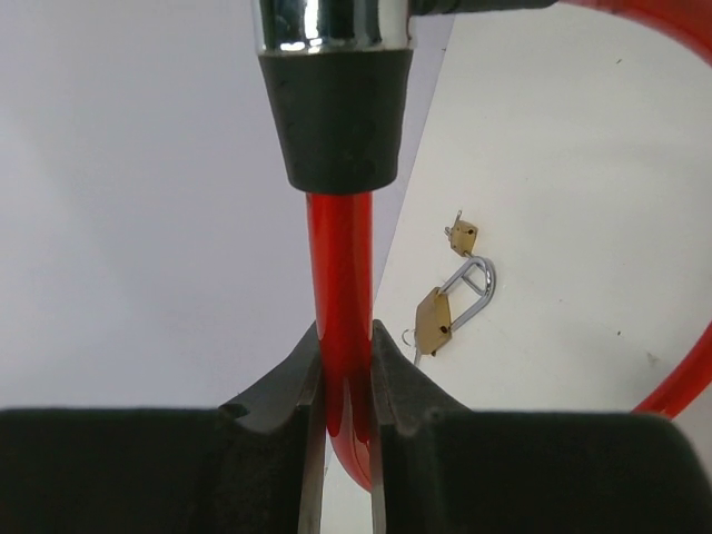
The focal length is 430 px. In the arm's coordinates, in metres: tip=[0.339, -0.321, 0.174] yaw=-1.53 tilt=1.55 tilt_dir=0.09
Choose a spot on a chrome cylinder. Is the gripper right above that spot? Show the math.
Chrome cylinder: at (290, 27)
Where the gripper would land: (683, 387)
Offset right in the image ≈ 0.094 m, after correcting for the viewing angle (in raw pixels, the point is left of the landing spot)
Offset up in the image ≈ -0.010 m, after correcting for the viewing angle (in raw pixels, the point is above the landing spot)
Image right, in the arm's axes = (cos(yaw), sin(yaw)) = (cos(-1.53), sin(-1.53)) = (0.041, -0.999)
Image up, in the arm's axes = (-sin(yaw), cos(yaw)) = (0.999, 0.041)
Move = offset right * image right + offset up * image up = 0.094 * (0.041, -0.999) + (-0.010) * (0.999, 0.041) = (-0.006, -0.094) m
Goal = tip + move = (0.339, -0.321) + (-0.006, -0.094) = (0.333, -0.415) m
Distance to move = sqrt((-0.006)^2 + (-0.094)^2) = 0.094 m
Lined up (within 0.02 m)? 0.094 >= 0.02, so no
